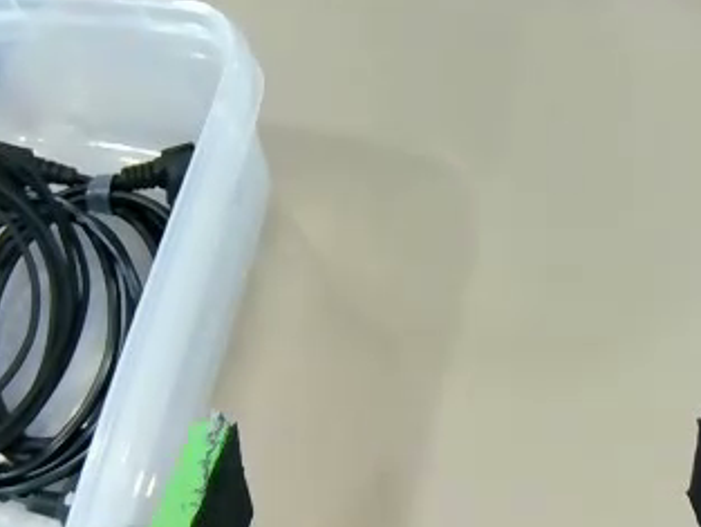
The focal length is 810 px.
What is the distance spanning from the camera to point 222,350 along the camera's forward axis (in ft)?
1.293

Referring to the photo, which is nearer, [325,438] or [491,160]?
[325,438]

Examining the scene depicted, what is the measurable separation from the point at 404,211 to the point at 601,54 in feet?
0.470

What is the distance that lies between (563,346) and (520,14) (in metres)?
0.198

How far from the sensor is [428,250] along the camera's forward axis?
0.401m

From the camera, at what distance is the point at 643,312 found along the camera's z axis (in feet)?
1.205

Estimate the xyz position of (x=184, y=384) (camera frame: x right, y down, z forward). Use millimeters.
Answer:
(-73, 53, 348)

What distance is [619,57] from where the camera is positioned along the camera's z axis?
42.3 centimetres

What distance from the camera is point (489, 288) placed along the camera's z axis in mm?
388

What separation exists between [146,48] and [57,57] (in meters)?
0.064

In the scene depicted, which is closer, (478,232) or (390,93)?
(478,232)

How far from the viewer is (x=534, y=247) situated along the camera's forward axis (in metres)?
0.391

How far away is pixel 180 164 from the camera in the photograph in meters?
0.403

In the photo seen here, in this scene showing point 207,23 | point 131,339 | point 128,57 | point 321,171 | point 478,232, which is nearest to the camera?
point 131,339

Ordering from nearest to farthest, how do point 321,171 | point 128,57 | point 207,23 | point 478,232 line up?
point 207,23
point 128,57
point 478,232
point 321,171

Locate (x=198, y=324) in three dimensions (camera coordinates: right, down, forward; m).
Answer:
(-0.066, 0.026, 0.344)

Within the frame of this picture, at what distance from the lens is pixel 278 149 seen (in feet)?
1.446

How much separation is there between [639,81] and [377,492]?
256 millimetres

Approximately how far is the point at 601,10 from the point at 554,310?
18.5 cm

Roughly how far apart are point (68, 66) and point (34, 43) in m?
0.022

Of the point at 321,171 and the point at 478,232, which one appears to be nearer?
the point at 478,232

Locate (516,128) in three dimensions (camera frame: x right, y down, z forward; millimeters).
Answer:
(87, -71, 417)

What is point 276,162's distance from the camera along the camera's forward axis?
0.438 meters
